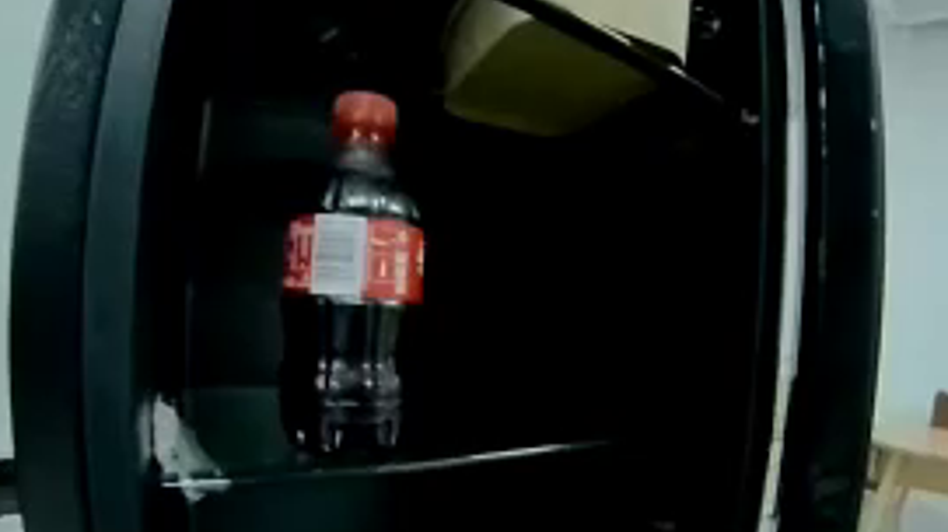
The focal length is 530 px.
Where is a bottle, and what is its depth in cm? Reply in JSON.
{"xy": [351, 253], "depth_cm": 21.1}
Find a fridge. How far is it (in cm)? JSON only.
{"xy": [540, 453], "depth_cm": 27.5}
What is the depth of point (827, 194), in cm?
30.7
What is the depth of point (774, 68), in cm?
32.2
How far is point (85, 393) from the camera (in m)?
0.123
